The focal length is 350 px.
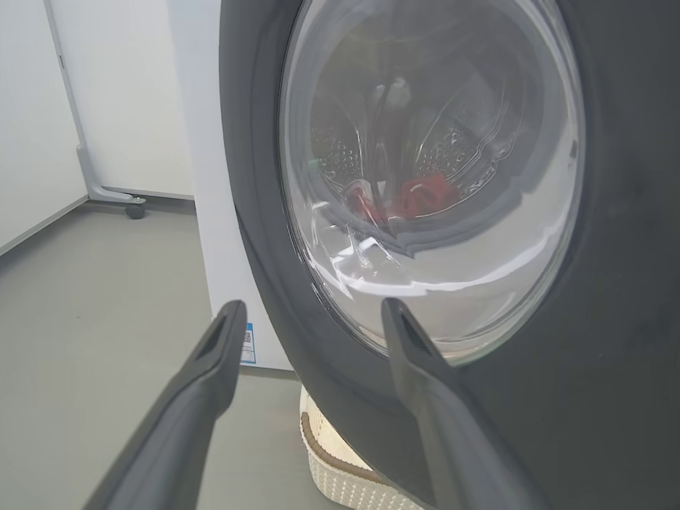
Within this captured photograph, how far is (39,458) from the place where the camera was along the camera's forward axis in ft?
1.331

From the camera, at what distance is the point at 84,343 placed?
0.577 m

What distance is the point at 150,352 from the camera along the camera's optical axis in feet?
1.973

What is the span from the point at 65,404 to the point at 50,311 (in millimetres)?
232

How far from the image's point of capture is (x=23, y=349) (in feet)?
1.737

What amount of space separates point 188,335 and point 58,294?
0.295 m

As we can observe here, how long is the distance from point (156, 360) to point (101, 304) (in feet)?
0.646

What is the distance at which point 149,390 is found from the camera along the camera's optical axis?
53.5 cm

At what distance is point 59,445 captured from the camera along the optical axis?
1.401 ft

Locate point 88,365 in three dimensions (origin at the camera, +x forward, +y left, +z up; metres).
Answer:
(0.542, 0.432, -0.191)

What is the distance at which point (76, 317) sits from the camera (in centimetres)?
61.9

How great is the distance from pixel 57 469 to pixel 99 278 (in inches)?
17.18

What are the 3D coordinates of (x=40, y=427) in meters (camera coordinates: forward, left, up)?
(0.439, 0.435, -0.252)

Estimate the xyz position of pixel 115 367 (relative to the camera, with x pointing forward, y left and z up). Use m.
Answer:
(0.554, 0.390, -0.197)

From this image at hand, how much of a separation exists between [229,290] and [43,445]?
13.29 inches

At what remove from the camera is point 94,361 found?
21.70 inches

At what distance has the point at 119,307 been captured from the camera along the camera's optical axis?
67.2cm

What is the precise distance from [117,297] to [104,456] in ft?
1.172
